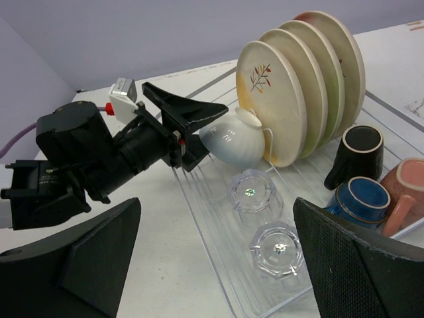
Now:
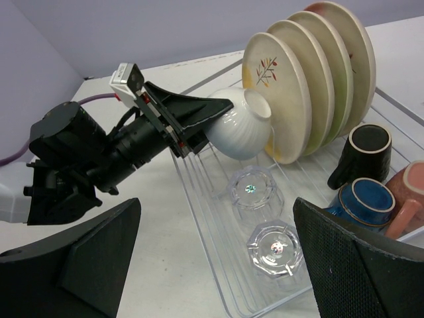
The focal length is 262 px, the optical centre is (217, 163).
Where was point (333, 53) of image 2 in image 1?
[324, 59]
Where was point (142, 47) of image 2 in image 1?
[135, 58]
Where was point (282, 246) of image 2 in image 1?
[284, 246]
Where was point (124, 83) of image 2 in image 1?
[124, 95]
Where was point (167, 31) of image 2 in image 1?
[160, 42]
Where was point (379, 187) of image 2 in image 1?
[374, 185]
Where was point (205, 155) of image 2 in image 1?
[202, 162]
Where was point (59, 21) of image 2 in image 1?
[51, 35]
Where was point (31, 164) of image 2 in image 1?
moved
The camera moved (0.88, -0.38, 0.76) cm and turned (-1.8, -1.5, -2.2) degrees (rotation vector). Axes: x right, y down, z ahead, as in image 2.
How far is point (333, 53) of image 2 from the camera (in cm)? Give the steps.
Same point in image 1: (324, 59)
Lens distortion: small
With the camera's turn undone = (324, 59) rotated by (1.8, 1.5, 2.2) degrees = (338, 53)
Parallax in x = 338 - 333 = 5 px, too small to triangulate
Depth by eye: about 32.6 cm
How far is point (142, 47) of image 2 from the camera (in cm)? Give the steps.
Same point in image 1: (135, 58)
Lens distortion: small
With the camera's turn undone = (135, 58) rotated by (1.8, 1.5, 2.2) degrees = (146, 46)
Parallax in x = 146 - 142 = 4 px, too small to triangulate
Depth by eye: about 82.5 cm
